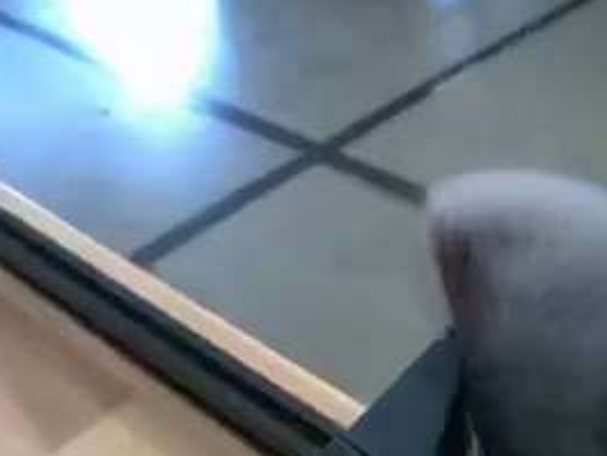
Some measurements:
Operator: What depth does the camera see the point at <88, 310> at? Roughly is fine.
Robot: Its depth is about 37 cm.
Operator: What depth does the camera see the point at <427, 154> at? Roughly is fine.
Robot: Its depth is about 205 cm.
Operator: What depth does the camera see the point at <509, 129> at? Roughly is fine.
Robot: Its depth is about 212 cm.
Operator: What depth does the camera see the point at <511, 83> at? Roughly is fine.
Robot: Its depth is about 234 cm.
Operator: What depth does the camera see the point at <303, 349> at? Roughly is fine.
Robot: Its depth is about 152 cm.
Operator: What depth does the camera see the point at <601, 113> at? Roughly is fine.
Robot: Its depth is about 214 cm.
